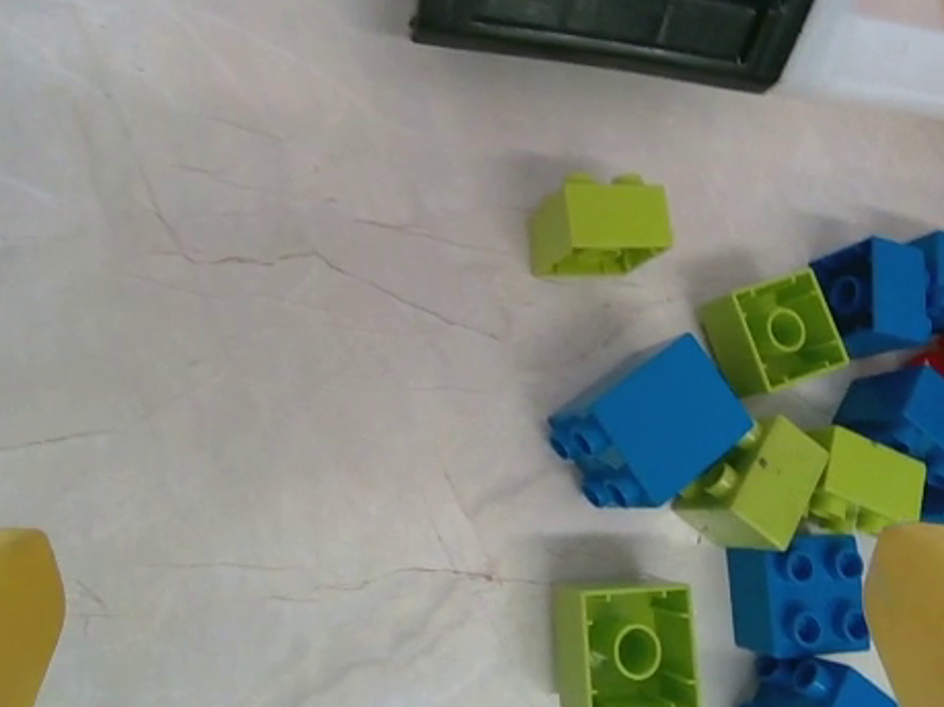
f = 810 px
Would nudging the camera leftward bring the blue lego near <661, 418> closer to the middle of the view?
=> no
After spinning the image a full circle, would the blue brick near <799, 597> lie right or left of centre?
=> right
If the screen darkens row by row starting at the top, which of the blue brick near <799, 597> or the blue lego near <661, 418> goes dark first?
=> the blue lego
